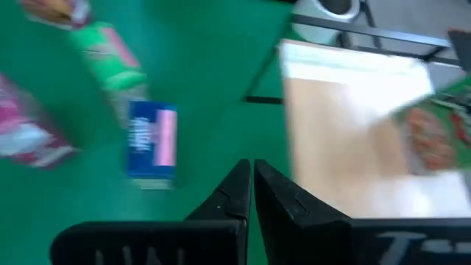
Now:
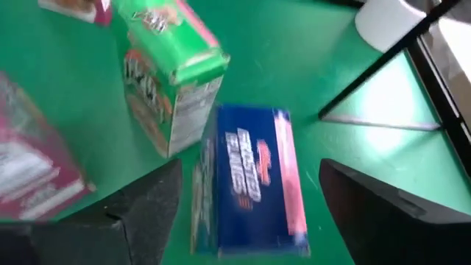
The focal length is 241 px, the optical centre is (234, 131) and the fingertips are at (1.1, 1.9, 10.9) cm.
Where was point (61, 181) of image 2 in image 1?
[57, 146]
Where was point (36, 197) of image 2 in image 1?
[42, 154]
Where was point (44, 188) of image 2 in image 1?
[46, 150]
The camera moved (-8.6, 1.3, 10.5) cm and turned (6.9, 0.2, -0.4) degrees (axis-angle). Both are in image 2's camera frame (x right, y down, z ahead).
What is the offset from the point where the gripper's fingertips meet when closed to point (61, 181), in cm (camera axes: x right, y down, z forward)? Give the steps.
In image 1: (57, 146)
Lens distortion: small
Corrected for the turn = (57, 146) rotated by (-6.9, -0.2, 0.4) degrees = (53, 174)
Disparity in x = 53 − 61 = -8 px, too small to triangulate
Estimated depth ≈ 14.9 cm
Right of the camera ≈ -10.9 cm
Down from the camera ≈ 3.1 cm
From the fingertips = (right, down, depth) − fingertips = (-10.9, 3.1, 14.9) − (1.1, 1.9, 10.9) = (-12.0, 1.2, 4.0) cm
If I closed now, would that point be between the fingertips? no
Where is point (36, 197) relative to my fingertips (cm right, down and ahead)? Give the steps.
In image 1: (42, 154)
Lens distortion: small, but the shift is too small to rely on once the turn is undone
Estimated depth ≈ 14.5 cm
Right of the camera ≈ -12.1 cm
Down from the camera ≈ 4.0 cm
From the fingertips = (right, down, depth) − fingertips = (-12.1, 4.0, 14.5) − (1.1, 1.9, 10.9) = (-13.2, 2.1, 3.6) cm
If I closed now, would that point be between the fingertips? no
